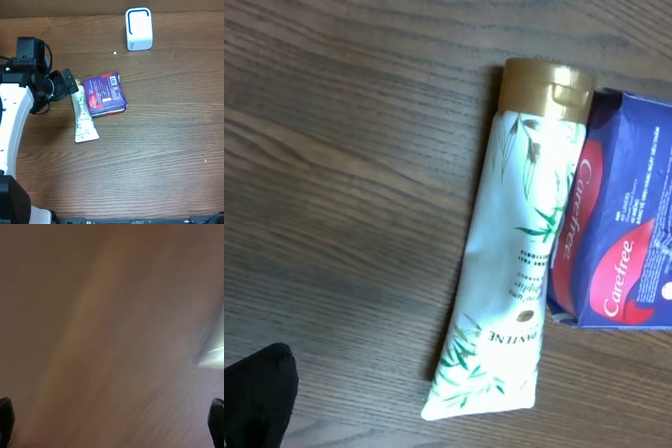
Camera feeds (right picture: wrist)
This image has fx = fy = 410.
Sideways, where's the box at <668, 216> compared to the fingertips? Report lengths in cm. Approximately 8.6 centimeters to the right.
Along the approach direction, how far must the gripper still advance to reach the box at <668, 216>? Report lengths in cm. 11.7 centimeters forward.
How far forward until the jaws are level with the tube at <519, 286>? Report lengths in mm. Approx. 103 millimeters.
